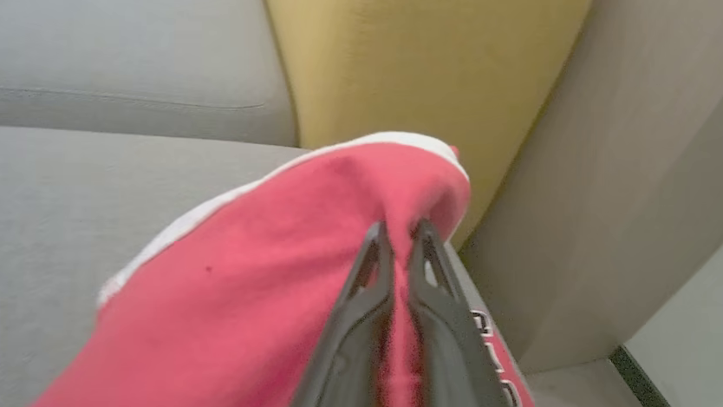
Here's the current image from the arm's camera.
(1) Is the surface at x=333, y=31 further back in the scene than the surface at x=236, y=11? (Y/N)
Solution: N
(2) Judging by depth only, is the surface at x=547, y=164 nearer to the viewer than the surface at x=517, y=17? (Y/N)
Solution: N
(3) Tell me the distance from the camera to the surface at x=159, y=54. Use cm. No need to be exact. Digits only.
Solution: 57
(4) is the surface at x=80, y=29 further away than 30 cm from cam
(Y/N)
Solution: Y
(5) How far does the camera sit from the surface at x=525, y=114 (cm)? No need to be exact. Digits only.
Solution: 57
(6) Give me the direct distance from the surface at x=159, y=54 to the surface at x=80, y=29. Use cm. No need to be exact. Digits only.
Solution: 10
